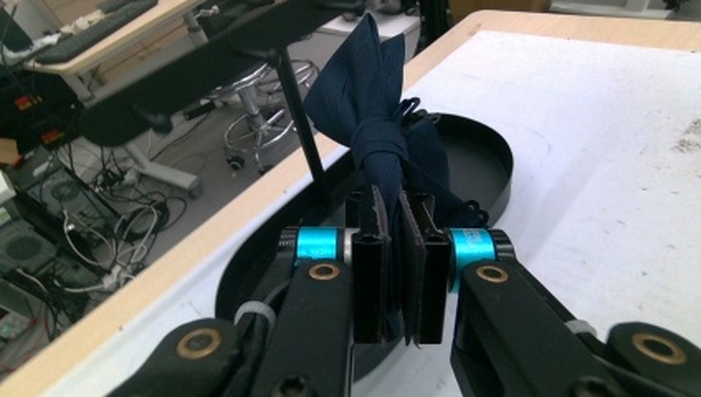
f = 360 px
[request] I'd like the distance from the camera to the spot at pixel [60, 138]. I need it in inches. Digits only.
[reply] 86.8
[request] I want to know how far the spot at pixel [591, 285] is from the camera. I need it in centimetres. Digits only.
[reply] 24.8
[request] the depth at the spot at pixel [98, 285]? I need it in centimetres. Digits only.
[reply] 124.5
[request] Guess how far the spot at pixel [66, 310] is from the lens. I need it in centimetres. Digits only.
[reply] 119.9
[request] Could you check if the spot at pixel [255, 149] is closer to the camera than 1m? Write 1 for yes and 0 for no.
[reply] 0
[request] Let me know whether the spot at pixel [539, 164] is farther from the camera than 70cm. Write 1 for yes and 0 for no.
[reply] 0
